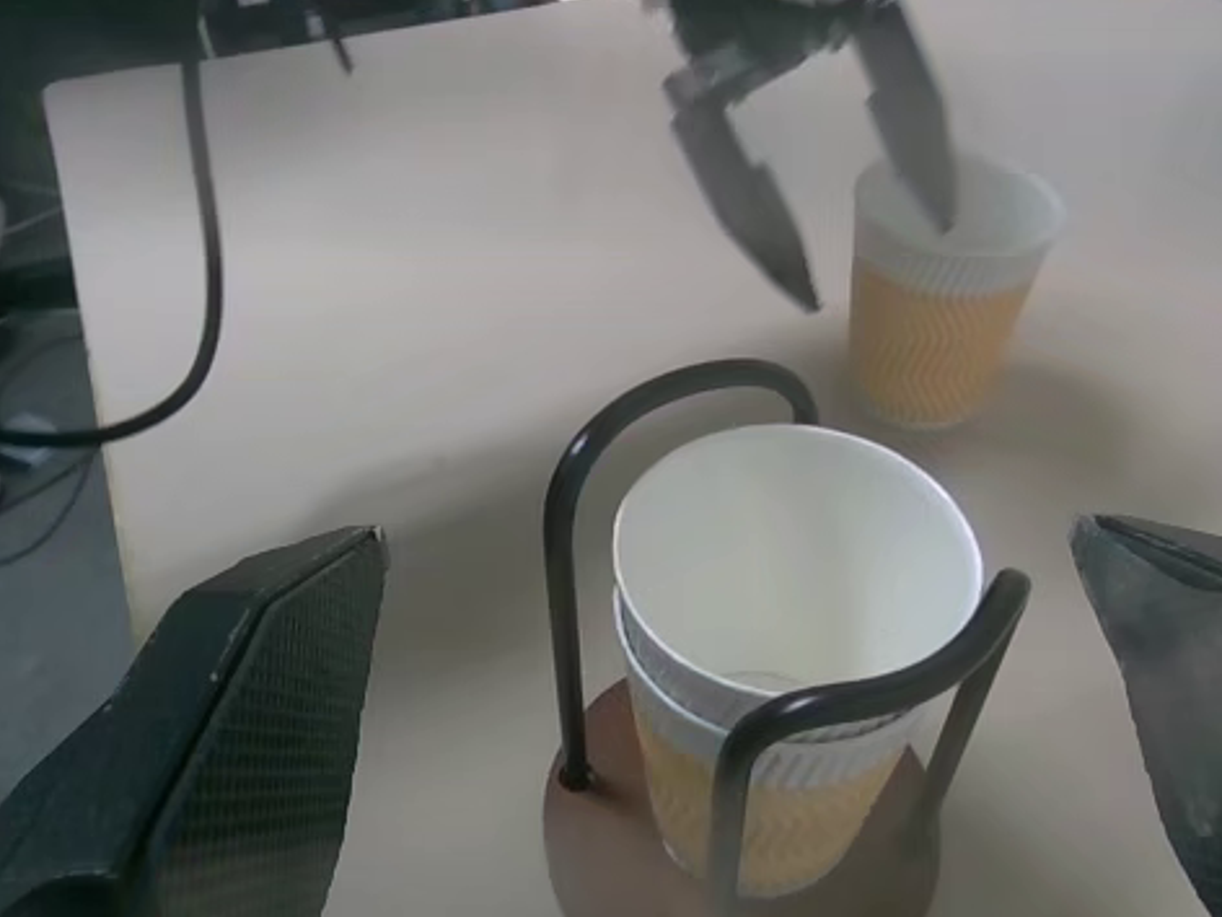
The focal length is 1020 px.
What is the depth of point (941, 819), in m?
0.278
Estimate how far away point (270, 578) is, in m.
0.079
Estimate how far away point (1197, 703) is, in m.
0.081
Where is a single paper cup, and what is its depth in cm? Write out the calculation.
Pixel: (943, 291)
Endpoints: (850, 286), (1026, 293)
Size in pixels = √((1026 − 850)² + (293 − 286)²) = 176 px
Real size ≈ 6.1 cm
Distance = focal length × real size ÷ size in pixels = 1020 × 6.1 ÷ 176 = 35.4 cm
